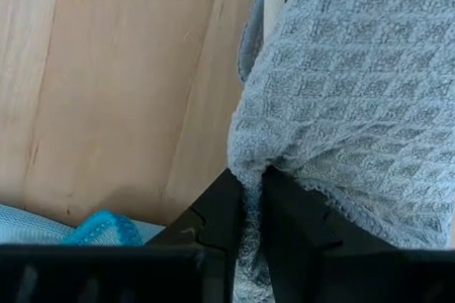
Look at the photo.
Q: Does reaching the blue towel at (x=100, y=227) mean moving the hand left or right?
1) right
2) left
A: 2)
